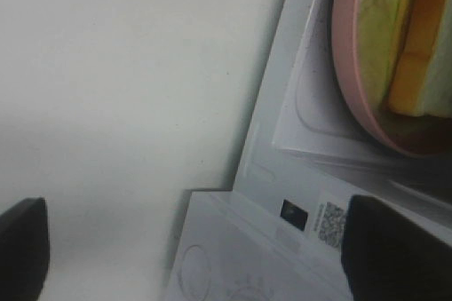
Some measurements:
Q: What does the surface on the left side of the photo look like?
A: Plain, smooth and whitish
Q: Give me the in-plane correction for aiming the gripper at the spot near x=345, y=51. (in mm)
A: Go 97 mm right and 9 mm up.
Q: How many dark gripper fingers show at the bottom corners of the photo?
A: Two
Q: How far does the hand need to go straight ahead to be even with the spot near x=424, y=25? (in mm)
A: About 182 mm along the axis.
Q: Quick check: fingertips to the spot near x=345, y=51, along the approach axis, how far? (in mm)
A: 171 mm along the approach axis.
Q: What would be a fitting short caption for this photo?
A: Pink dish with yellow and orange pieces, beside a printed code
